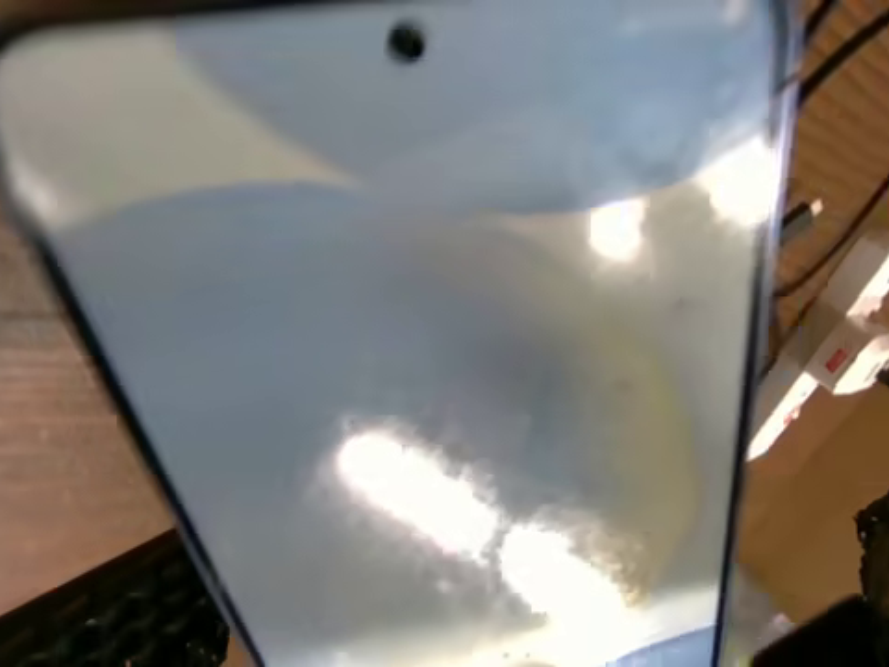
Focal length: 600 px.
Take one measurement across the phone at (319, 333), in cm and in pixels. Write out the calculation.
Physical size ≈ 7.2 cm
Opposite edges: (80, 333), (760, 333)
Apparent size = 760 - 80 = 680 px
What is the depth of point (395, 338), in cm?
6.3
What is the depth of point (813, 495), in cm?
82.4
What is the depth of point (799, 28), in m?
0.228
